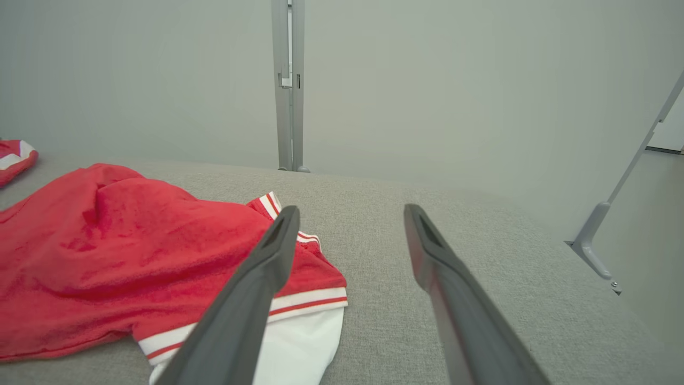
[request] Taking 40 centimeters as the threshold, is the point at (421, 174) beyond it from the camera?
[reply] Yes
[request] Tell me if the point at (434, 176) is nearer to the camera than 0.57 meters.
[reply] No
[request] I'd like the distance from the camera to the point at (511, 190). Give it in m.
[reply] 0.798
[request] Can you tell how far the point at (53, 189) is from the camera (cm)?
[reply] 27.4
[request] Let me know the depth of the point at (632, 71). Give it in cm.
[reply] 62.1
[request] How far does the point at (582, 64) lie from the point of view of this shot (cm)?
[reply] 62.8
